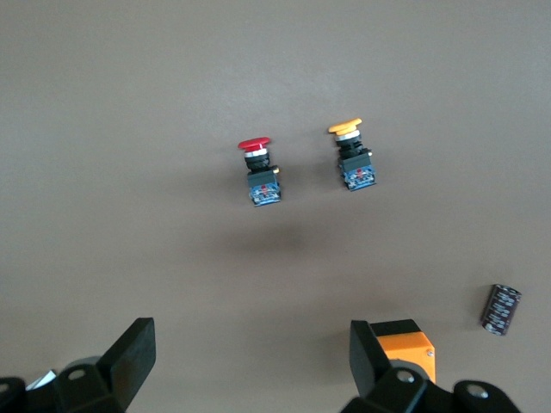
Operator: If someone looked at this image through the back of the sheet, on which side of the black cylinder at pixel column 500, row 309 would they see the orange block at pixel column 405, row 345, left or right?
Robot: right
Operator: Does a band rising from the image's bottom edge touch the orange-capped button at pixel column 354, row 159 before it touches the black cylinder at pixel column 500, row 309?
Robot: no
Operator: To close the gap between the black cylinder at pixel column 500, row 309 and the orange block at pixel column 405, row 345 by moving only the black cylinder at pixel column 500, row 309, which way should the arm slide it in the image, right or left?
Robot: left
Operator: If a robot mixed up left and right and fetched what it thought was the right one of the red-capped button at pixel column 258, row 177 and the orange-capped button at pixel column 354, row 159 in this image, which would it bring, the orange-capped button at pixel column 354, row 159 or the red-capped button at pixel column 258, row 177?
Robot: the red-capped button
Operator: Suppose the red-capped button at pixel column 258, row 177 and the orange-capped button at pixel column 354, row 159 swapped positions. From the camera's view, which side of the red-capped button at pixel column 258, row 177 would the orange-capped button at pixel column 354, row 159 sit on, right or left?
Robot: left
